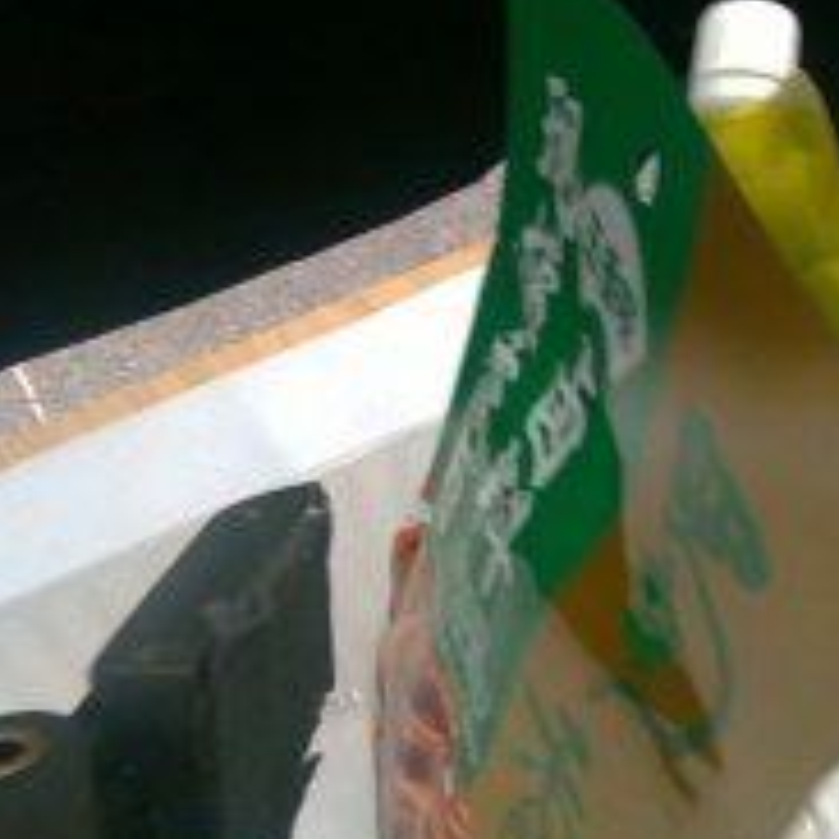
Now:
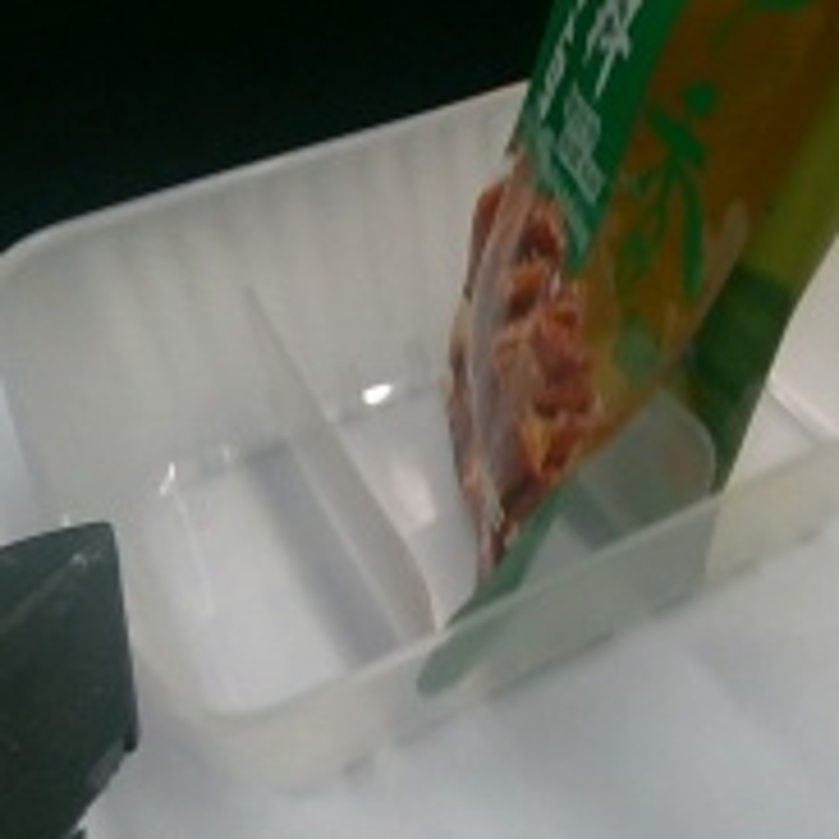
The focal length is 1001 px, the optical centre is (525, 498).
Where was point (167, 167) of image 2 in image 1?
[132, 236]
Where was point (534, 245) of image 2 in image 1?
[434, 704]
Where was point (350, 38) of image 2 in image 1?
[319, 99]
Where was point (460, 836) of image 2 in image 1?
out of view
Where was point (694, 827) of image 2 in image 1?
out of view
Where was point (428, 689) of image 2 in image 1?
out of view
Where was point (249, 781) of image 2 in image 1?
out of view
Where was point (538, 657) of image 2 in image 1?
out of view
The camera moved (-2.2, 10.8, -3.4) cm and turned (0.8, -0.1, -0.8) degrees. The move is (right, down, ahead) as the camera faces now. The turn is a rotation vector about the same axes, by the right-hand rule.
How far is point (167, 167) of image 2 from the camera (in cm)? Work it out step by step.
In image 1: (132, 236)
Lens distortion: small
Corrected for the turn = (132, 236) rotated by (-0.8, 0.1, 0.8) degrees = (139, 246)
Shift in y = 246 − 167 = 79 px
Pixels from centre = 246 − 498 = -252 px
Depth = (focal length × move down − pixels from centre × move ahead) ÷ shift = (1001 × 10.8 − (-252) × (-3.4)) ÷ 79 = (10810.8 − 856.8) ÷ 79 = 9954 ÷ 79 = 126.0 cm
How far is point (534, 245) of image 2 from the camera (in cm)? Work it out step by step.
In image 1: (434, 704)
Lens distortion: small
Corrected for the turn = (434, 704) rotated by (-0.8, 0.1, 0.8) degrees = (433, 717)
Shift in y = 717 − 245 = 472 px
Pixels from centre = 717 − 498 = 219 px
Depth = (focal length × move down − pixels from centre × move ahead) ÷ shift = (1001 × 10.8 − 219 × (-3.4)) ÷ 472 = (10810.8 − (-744.6)) ÷ 472 = 11555.4 ÷ 472 = 24.5 cm
